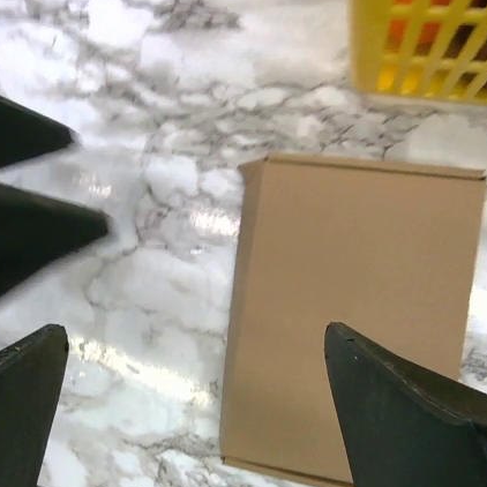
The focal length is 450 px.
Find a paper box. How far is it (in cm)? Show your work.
Location: (359, 308)
Edges: (230, 315), (463, 335)
Span in pixels = √((463 − 230)² + (335 − 315)²) = 234 px
Physical span ≈ 14.4 cm
Distance = focal length × physical span / span in pixels = 450 × 14.4 / 234 = 27.7 cm
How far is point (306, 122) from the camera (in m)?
0.319
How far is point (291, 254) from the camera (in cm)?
28.8
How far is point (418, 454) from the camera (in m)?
0.083
